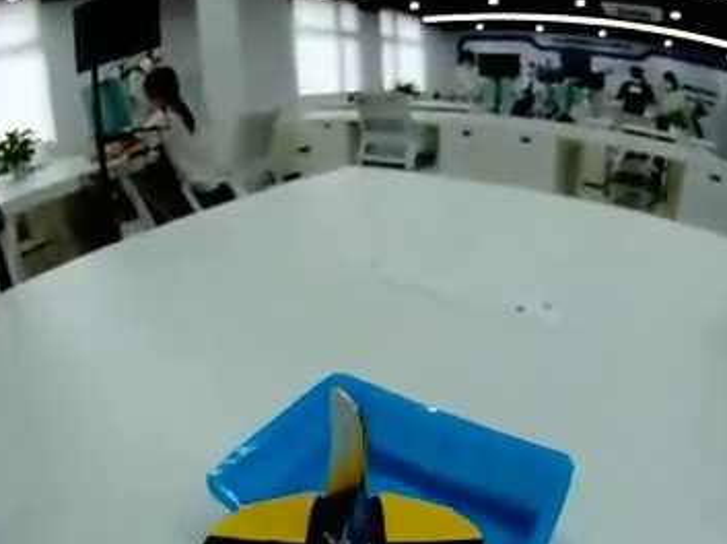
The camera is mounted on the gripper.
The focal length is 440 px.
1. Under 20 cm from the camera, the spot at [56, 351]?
no
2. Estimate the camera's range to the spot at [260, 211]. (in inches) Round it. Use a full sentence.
The spot at [260, 211] sits 33 in from the camera.
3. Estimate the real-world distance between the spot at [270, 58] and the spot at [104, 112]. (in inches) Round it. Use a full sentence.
The distance of the spot at [270, 58] from the spot at [104, 112] is about 107 in.
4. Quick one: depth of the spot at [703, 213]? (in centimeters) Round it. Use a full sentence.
The distance between the lens and the spot at [703, 213] is 182 cm.
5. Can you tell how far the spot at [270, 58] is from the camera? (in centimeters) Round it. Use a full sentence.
The spot at [270, 58] lies at roughly 381 cm from the camera.
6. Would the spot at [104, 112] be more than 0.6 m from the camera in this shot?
yes
